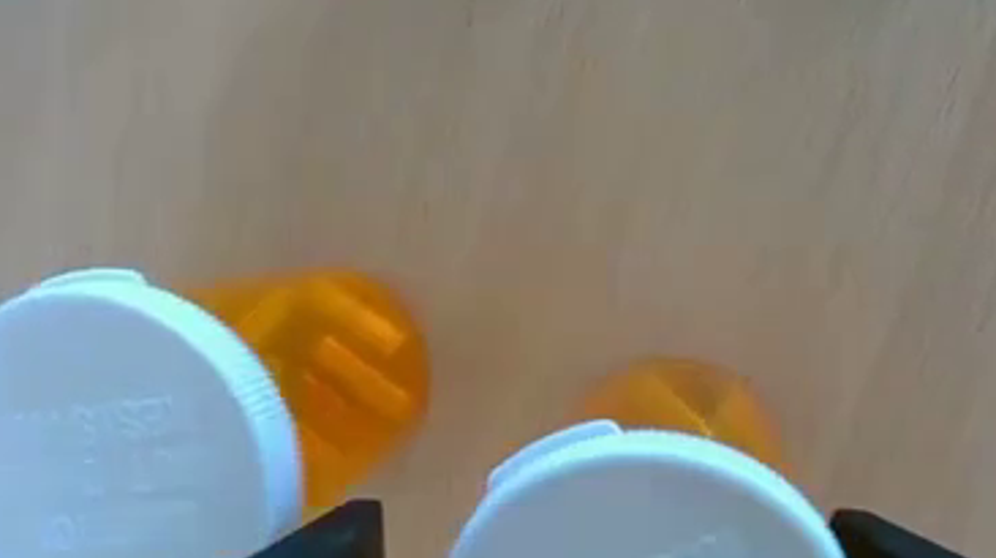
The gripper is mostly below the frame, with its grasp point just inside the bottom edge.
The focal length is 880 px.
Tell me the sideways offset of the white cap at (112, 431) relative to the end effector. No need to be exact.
6 centimetres to the left or so.

